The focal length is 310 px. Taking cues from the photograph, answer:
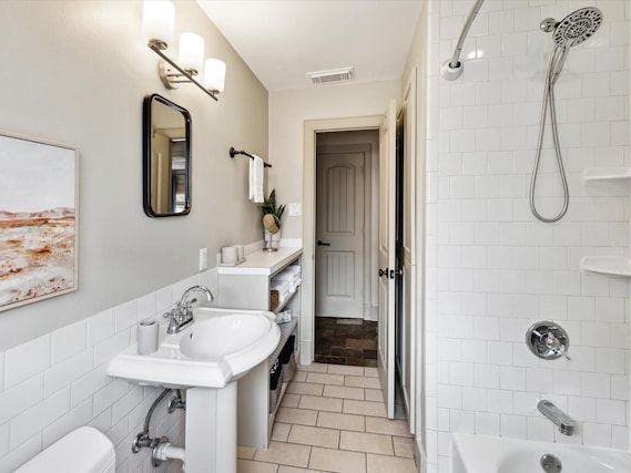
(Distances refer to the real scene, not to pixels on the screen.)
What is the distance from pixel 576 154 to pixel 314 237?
6.24 ft

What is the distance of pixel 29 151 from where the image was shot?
80 cm

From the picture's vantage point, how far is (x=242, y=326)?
4.88 feet

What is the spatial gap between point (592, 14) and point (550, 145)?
0.50 metres

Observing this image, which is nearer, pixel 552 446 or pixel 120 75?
pixel 120 75

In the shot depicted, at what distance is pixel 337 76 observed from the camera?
2.59 metres

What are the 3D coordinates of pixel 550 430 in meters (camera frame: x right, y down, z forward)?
(1.06, 0.88, 1.45)

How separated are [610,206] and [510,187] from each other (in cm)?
41

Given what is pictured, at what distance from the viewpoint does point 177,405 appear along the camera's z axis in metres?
1.39

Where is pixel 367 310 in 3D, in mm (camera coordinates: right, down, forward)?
(668, 966, 4061)

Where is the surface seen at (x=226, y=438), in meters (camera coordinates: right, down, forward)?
(-0.34, 0.78, 1.18)

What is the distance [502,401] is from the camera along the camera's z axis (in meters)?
1.47

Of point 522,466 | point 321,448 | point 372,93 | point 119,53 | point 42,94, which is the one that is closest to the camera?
point 42,94

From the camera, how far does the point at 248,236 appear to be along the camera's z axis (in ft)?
7.92

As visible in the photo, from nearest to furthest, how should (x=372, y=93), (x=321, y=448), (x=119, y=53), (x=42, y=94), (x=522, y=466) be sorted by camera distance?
(x=42, y=94)
(x=119, y=53)
(x=522, y=466)
(x=321, y=448)
(x=372, y=93)

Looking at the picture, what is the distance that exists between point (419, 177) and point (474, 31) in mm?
696

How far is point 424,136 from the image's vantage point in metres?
1.64

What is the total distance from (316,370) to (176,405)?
5.04 ft

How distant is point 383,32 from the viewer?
202 centimetres

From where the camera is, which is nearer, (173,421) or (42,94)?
(42,94)

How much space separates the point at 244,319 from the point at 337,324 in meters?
2.59

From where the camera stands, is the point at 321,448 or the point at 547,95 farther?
the point at 321,448

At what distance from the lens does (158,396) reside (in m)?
1.35
